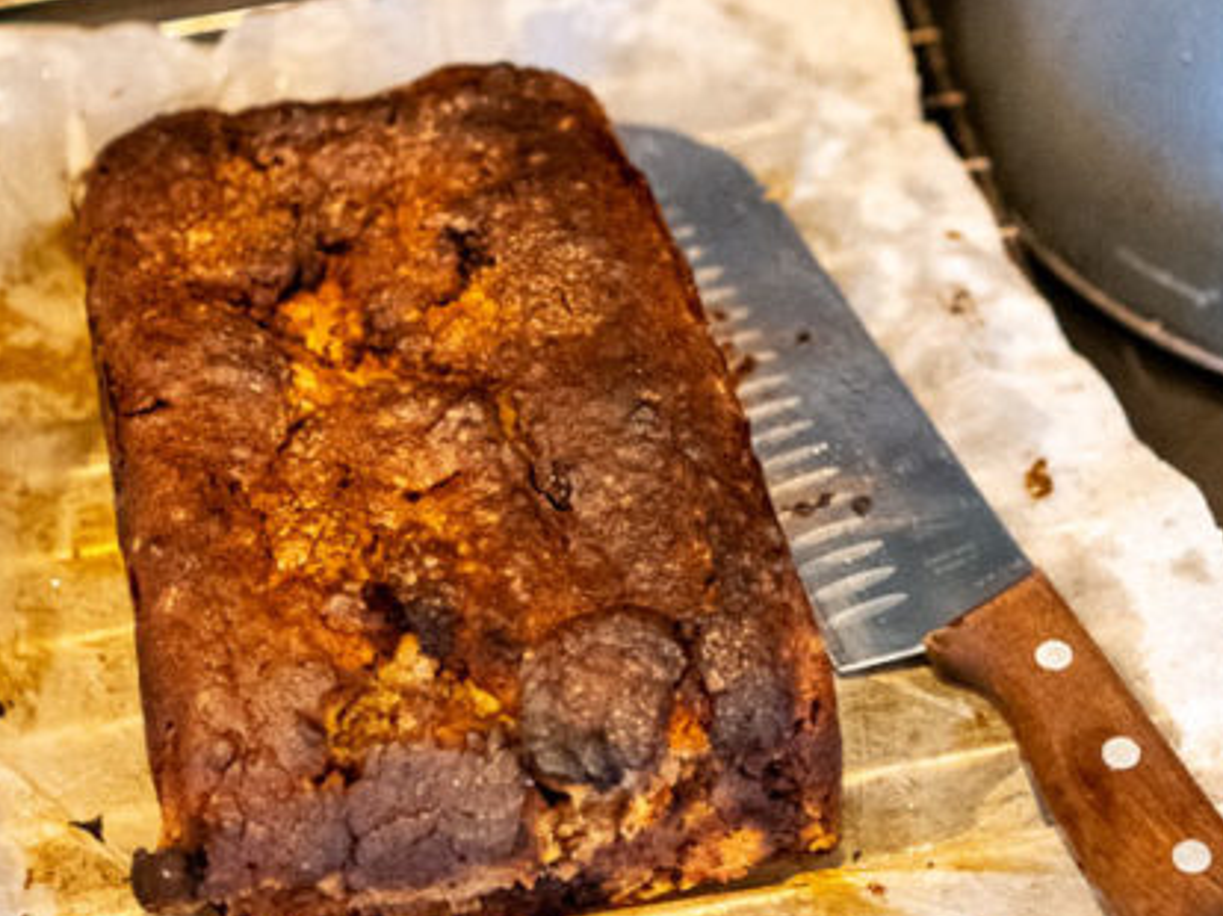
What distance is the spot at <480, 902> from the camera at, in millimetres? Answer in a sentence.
In this image, the depth of the spot at <480, 902> is roughly 879 mm.
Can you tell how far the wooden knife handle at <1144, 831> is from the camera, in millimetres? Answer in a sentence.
Measured from the camera, the wooden knife handle at <1144, 831> is 869 mm away.
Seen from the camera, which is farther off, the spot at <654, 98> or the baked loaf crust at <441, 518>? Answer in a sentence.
Checking the spot at <654, 98> against the baked loaf crust at <441, 518>, the farther from the camera turns out to be the spot at <654, 98>.
